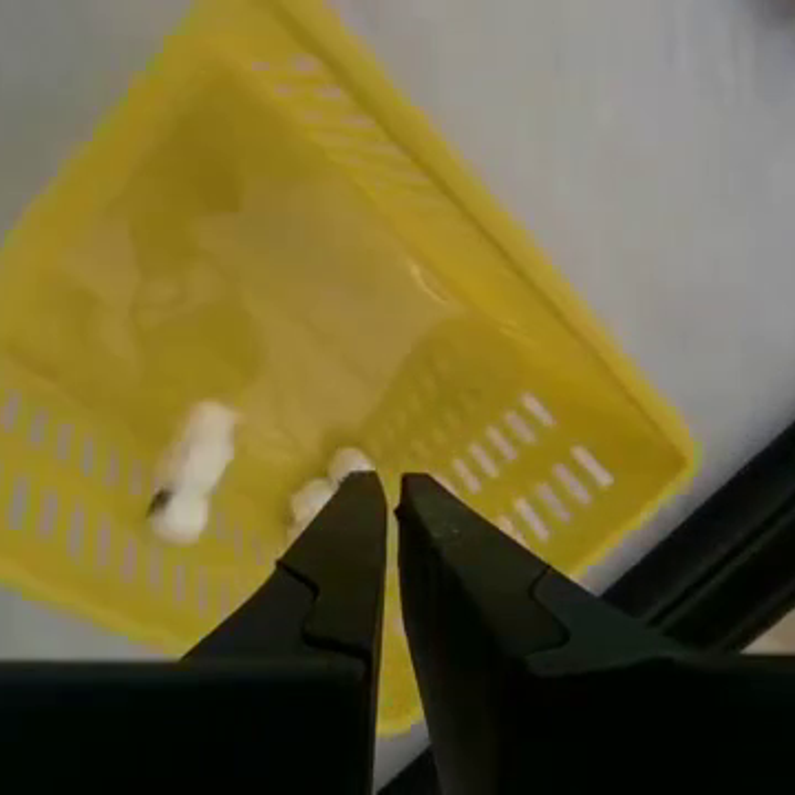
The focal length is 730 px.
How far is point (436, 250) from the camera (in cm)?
18.0
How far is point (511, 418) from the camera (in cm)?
21.4
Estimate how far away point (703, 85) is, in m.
0.20
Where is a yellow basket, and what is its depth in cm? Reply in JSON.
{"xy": [263, 261], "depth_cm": 18.1}
